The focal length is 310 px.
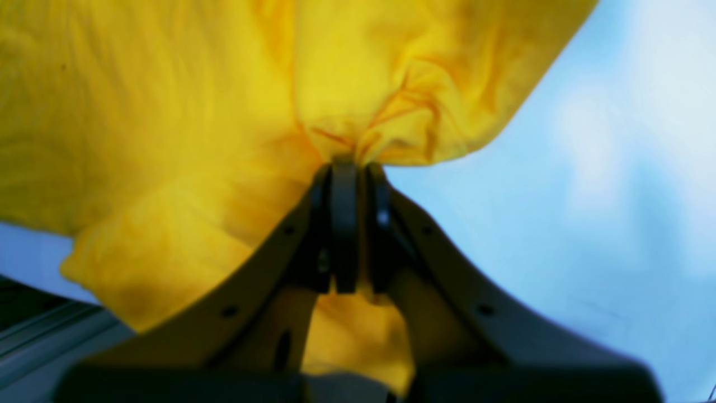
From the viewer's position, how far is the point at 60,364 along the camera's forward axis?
9.41 inches

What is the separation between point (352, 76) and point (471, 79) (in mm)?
45

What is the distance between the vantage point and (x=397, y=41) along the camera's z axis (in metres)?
0.116

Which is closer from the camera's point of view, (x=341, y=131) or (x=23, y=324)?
(x=341, y=131)

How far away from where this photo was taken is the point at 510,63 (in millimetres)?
111

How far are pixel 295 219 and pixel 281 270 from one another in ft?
0.073

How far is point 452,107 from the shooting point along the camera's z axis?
0.378 feet

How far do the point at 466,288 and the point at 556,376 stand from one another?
26mm

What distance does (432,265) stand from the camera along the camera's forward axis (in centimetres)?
7.0

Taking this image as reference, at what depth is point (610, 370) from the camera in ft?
0.126

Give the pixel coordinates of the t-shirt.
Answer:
[167, 111]

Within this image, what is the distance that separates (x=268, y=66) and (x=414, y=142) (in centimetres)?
7.2

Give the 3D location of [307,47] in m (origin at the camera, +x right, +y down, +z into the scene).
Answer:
(-0.021, -0.062, 0.122)

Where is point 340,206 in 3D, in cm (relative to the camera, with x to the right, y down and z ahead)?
(-0.5, 0.1, 9.0)

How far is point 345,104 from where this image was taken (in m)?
0.123

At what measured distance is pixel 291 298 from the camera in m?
0.076

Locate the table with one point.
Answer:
[587,196]

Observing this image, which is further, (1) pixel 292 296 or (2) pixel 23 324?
(2) pixel 23 324

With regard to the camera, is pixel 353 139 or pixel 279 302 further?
pixel 353 139
